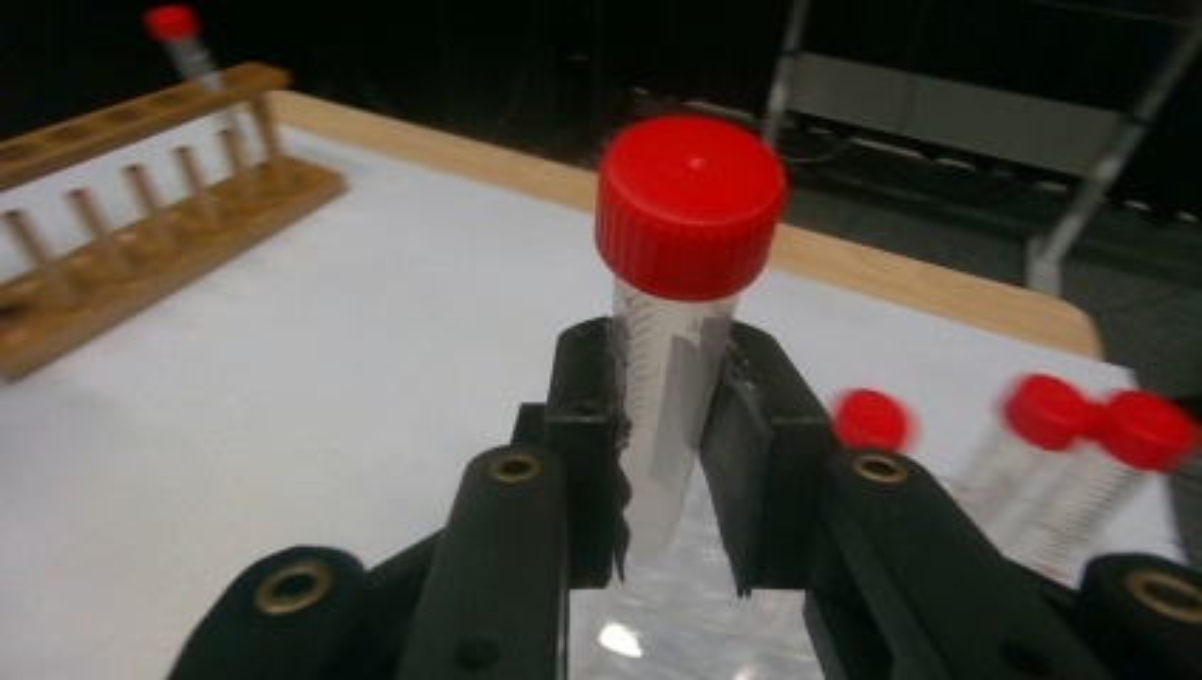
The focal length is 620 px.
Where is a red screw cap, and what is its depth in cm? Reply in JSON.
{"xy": [1050, 415], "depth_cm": 16.2}
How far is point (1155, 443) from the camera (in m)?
0.16
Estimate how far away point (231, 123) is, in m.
0.41
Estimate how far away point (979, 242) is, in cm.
162.6
